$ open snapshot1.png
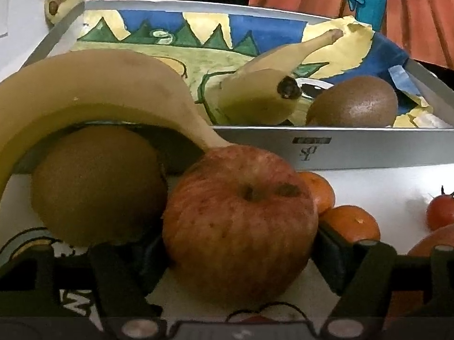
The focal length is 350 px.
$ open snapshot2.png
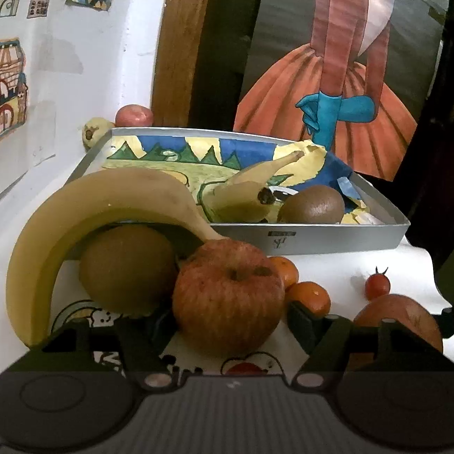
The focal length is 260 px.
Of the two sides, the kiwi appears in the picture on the right.
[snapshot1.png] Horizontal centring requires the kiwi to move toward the right.
